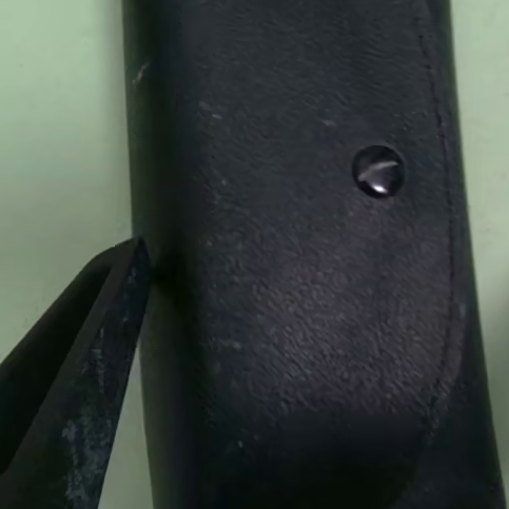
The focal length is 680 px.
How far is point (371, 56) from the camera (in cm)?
12.8
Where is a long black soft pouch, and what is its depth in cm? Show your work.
Location: (325, 471)
Opposite edges: (157, 281), (470, 251)
Size in pixels = √((470 - 157)² + (281 - 251)²) = 314 px
Physical size ≈ 5.8 cm
Distance = focal length × physical size / size in pixels = 680 × 5.8 / 314 = 12.6 cm
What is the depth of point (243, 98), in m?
0.122
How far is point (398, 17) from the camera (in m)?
0.130
